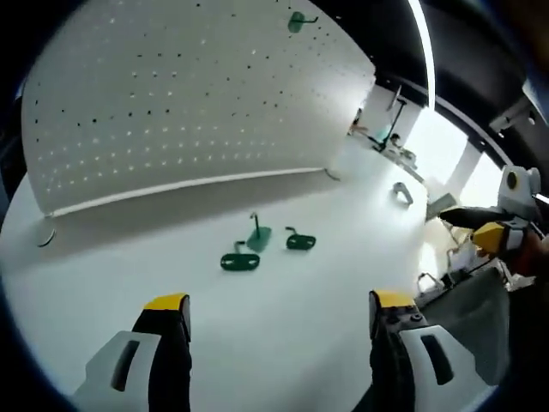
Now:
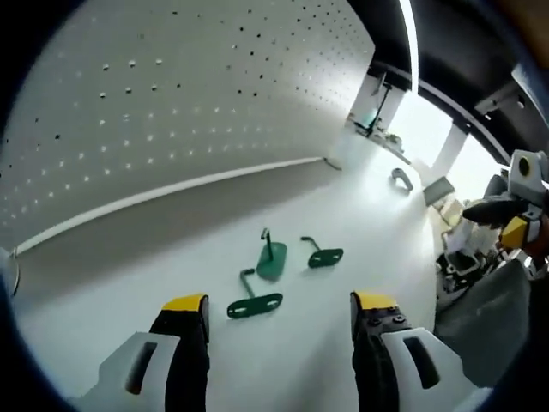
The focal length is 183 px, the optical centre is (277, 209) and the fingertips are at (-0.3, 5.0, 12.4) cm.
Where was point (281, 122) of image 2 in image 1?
[283, 134]
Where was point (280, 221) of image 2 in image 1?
[270, 214]
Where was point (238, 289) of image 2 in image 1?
[231, 251]
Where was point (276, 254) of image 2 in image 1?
[262, 234]
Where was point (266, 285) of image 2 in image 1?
[251, 251]
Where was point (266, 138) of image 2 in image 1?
[266, 146]
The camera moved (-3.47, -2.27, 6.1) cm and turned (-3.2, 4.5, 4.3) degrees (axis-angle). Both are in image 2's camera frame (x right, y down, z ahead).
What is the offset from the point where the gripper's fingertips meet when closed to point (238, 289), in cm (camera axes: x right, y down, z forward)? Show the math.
Match in image 1: (231, 251)
Lens distortion: too large to triangulate
Depth ≈ 14.1 cm
Right of the camera ≈ -3.2 cm
Down from the camera ≈ 6.7 cm
Offset = (right, down, depth) − fingertips = (-3.2, 6.7, 14.1) − (-0.3, 5.0, 12.4) = (-2.9, 1.7, 1.7) cm
Would closing now pinch that exact spot? no
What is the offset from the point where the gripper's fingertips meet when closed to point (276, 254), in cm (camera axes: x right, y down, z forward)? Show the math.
Match in image 1: (262, 234)
Lens distortion: small
Without the rotation = (262, 234) rotated by (3.2, -4.5, -4.3) degrees = (249, 225)
Parallax in y = 225 − 254 = -29 px
Pixels from centre = 225 − 209 = 16 px
Depth = (focal length × move down − pixels from centre × move ahead) / parallax = (183 × (-2.27) − 16 × 6.1) / (-29) = (-415.41 − 97.6) / (-29) = -513.01 / (-29) = 17.7 cm
Right of the camera = (x − centre x) × depth / focal length = (276 − 277) × 17.7 / 183 = -0.1 cm
Down from the camera = (y − centre y) × depth / focal length = (254 − 209) × 17.7 / 183 = 4.4 cm
Offset = (right, down, depth) − fingertips = (-0.1, 4.4, 17.7) − (-0.3, 5.0, 12.4) = (0.2, -0.6, 5.3) cm
Would closing now pinch that exact spot? no
